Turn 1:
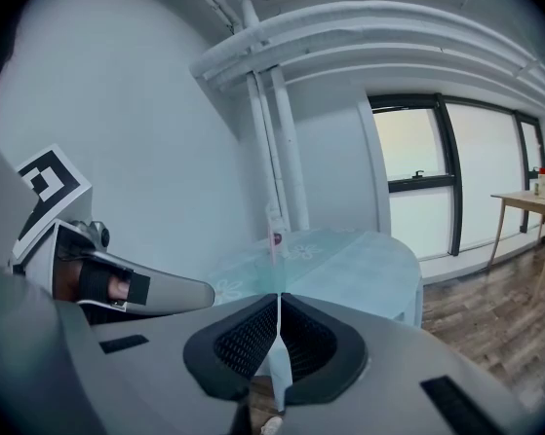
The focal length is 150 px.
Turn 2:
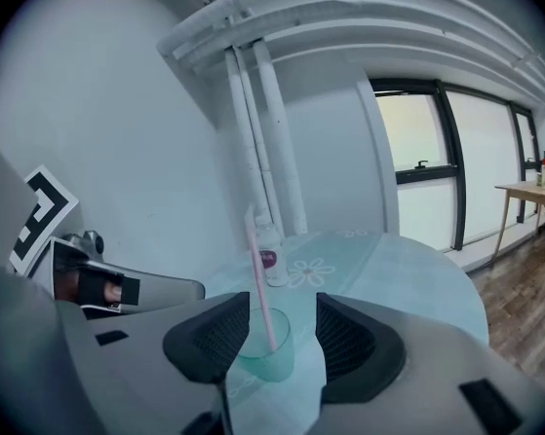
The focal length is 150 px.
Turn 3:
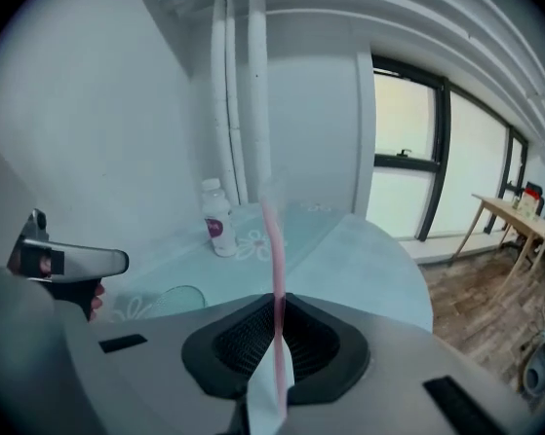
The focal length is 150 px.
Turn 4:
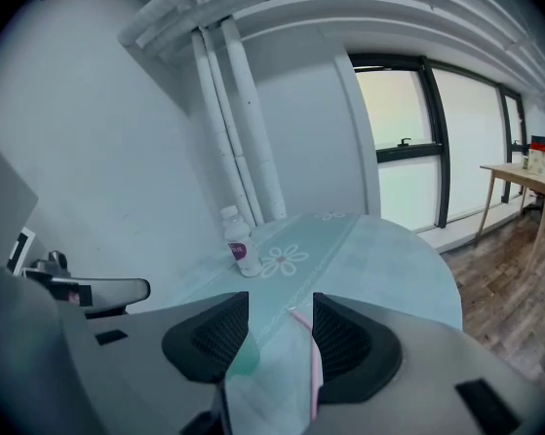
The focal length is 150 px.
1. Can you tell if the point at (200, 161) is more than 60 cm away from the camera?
yes
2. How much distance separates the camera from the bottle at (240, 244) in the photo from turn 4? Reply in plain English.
Seen from the camera, the bottle at (240, 244) in the photo from turn 4 lies at a depth of 35.2 cm.
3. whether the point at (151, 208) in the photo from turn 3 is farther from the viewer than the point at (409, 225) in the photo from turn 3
no
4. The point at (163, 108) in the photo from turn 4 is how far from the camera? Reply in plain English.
From the lens, the point at (163, 108) in the photo from turn 4 is about 64.2 cm away.
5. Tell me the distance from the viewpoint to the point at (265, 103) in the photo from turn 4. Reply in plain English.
Along the camera's viewing axis, the point at (265, 103) in the photo from turn 4 is 76.6 cm out.
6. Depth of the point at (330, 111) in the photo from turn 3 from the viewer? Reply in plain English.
The point at (330, 111) in the photo from turn 3 is at a depth of 69.6 cm.
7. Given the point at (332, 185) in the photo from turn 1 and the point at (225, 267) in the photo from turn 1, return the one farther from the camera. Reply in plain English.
Between the point at (332, 185) in the photo from turn 1 and the point at (225, 267) in the photo from turn 1, the one lying at greater depth is the point at (332, 185) in the photo from turn 1.
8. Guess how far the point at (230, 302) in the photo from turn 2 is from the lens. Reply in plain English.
The point at (230, 302) in the photo from turn 2 appears at a camera distance of 8.9 cm.
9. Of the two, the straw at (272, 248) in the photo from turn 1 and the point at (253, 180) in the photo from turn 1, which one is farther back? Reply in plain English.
Comparing the point at (253, 180) in the photo from turn 1 and the straw at (272, 248) in the photo from turn 1, the more distant object is the point at (253, 180) in the photo from turn 1.
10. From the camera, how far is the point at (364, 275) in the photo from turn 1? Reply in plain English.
The distance from the camera to the point at (364, 275) in the photo from turn 1 is 34.5 cm.
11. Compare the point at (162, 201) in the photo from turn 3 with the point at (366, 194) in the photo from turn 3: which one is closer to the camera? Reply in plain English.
For the point at (162, 201) in the photo from turn 3 versus the point at (366, 194) in the photo from turn 3, closer to the camera is the point at (162, 201) in the photo from turn 3.
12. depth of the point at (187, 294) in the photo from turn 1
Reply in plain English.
The point at (187, 294) in the photo from turn 1 appears at a camera distance of 9.5 cm.
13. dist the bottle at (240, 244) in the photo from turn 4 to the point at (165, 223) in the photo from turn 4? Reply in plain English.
As the crow flies, the bottle at (240, 244) in the photo from turn 4 to the point at (165, 223) in the photo from turn 4 is 51.3 cm.
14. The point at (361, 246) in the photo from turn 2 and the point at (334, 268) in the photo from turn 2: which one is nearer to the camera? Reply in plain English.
Depth-wise, of the point at (361, 246) in the photo from turn 2 and the point at (334, 268) in the photo from turn 2, the nearer is the point at (334, 268) in the photo from turn 2.
